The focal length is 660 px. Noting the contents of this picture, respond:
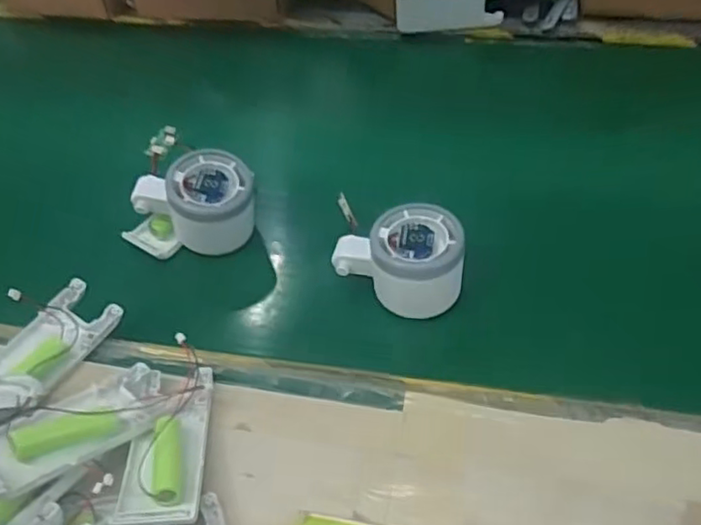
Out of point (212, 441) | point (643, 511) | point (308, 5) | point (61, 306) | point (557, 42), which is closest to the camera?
point (643, 511)

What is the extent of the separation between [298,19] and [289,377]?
1.479 ft

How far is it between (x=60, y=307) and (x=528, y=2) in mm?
541

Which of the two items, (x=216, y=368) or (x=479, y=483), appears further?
(x=216, y=368)

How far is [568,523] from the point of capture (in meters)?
0.318

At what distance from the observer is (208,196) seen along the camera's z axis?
0.460 m

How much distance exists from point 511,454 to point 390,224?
16.1 centimetres

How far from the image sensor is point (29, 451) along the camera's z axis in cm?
31.2

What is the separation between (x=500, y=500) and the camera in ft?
1.087

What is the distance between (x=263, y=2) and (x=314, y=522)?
0.554 m

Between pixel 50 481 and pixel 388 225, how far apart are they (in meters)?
0.239

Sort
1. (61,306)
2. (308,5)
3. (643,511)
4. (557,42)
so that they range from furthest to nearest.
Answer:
(308,5)
(557,42)
(61,306)
(643,511)

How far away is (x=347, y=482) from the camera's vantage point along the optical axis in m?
0.348

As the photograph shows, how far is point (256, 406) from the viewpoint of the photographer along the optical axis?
1.250ft

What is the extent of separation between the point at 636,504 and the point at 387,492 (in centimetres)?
12.6

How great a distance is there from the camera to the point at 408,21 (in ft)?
2.219

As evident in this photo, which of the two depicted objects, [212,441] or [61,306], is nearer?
[212,441]

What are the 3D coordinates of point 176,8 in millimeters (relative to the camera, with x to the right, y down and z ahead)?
(-185, -271, 726)

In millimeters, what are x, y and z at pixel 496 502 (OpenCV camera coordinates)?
(75, 123, 331)

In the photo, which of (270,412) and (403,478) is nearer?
(403,478)

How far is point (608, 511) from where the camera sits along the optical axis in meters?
0.321

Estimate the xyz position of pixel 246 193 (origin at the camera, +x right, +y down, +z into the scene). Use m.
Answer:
(-0.071, -0.047, 0.460)

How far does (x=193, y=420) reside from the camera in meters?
0.361
